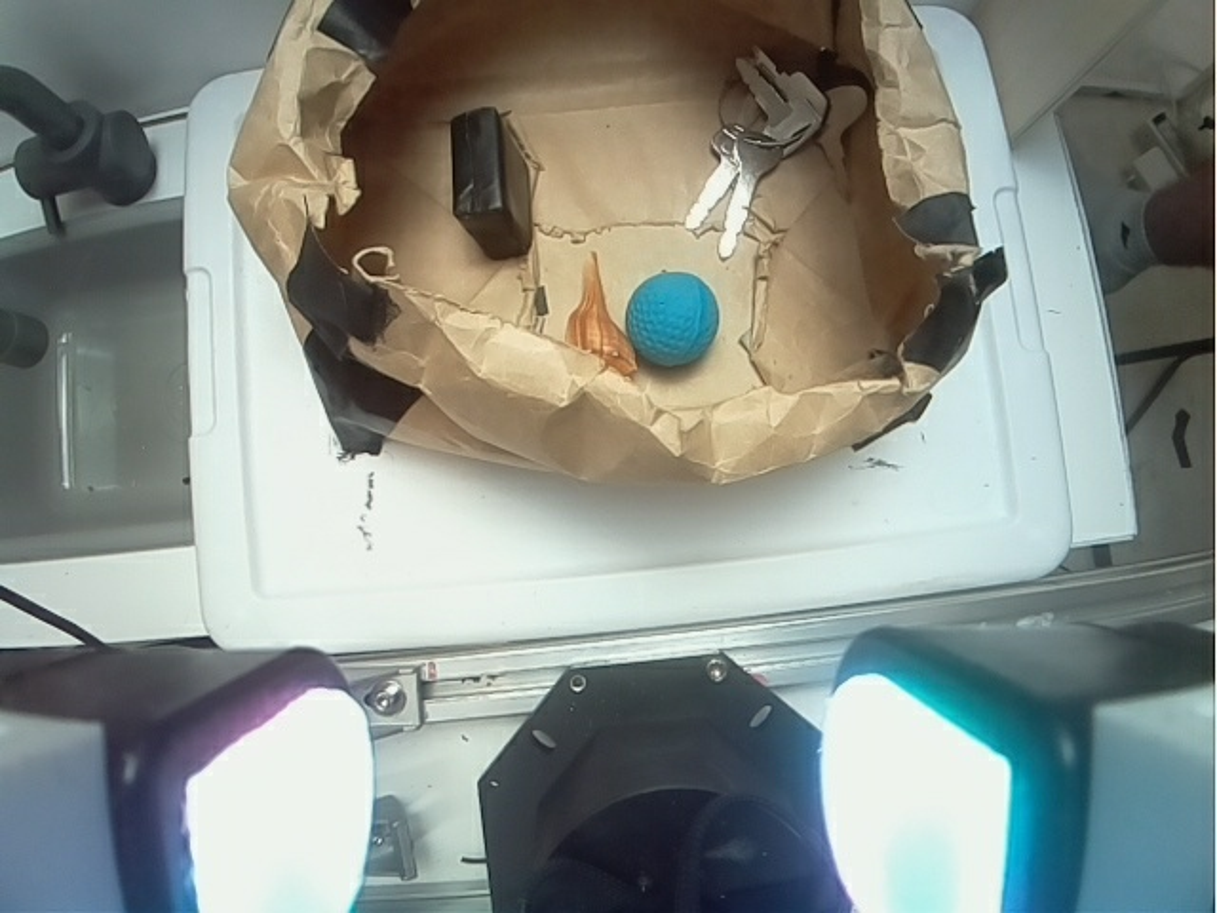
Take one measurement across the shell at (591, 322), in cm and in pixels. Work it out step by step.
Physical size ~ 2.2 cm
Edge pixels: (564, 333), (610, 315)
Apparent size = sqrt((610 - 564)**2 + (333 - 315)**2) = 49 px
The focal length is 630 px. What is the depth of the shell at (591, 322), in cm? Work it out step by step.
Depth = focal length * physical size / apparent size = 630 * 2.2 / 49 = 28.3 cm
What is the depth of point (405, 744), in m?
0.283
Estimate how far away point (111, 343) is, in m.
0.308
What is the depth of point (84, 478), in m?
0.302
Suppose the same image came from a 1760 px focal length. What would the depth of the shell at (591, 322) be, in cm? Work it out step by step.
Depth = focal length * physical size / apparent size = 1760 * 2.2 / 49 = 79.0 cm
